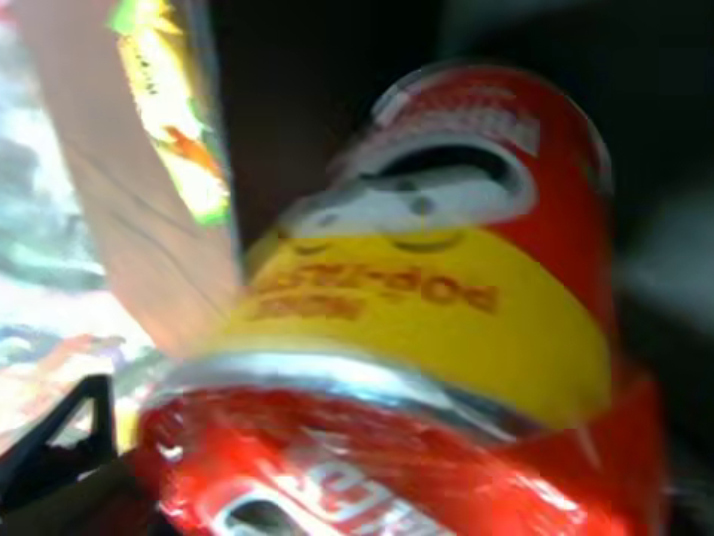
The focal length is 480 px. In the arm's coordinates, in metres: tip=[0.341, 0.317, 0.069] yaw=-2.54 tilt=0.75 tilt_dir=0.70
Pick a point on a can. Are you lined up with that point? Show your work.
Can: at (409, 349)
Going straight down, the gripper lands at: (595, 291)
Gap right in the picture ~ 0.014 m, after correcting for the viewing angle (in raw pixels, the point is left of the landing spot)
Gap up in the picture ~ 0.039 m, after correcting for the viewing angle (in raw pixels, the point is below the landing spot)
Picture right, in the arm's axes = (cos(yaw), sin(yaw)) = (cos(-2.54), sin(-2.54)) = (-0.824, -0.566)
Picture up, in the arm's axes = (-sin(yaw), cos(yaw)) = (0.566, -0.824)
Move = gap right * picture right + gap up * picture up = 0.014 * (-0.824, -0.566) + 0.039 * (0.566, -0.824) = (0.011, -0.040) m
Goal = tip + move = (0.341, 0.317) + (0.011, -0.040) = (0.352, 0.277) m
Length of the move = sqrt(0.011**2 + (-0.040)**2) = 0.041 m
Lined up (within 0.02 m)? 0.041 >= 0.02, so no
